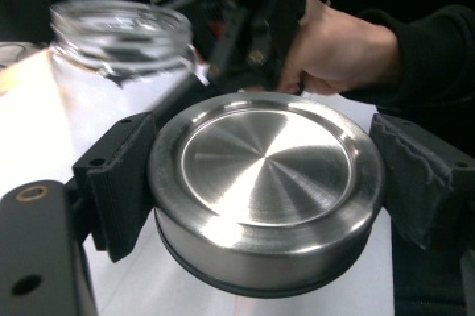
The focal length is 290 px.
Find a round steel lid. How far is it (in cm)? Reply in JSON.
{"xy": [265, 170], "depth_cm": 9.2}
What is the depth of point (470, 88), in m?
0.24
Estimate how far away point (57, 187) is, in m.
0.07
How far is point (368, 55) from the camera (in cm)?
20.2
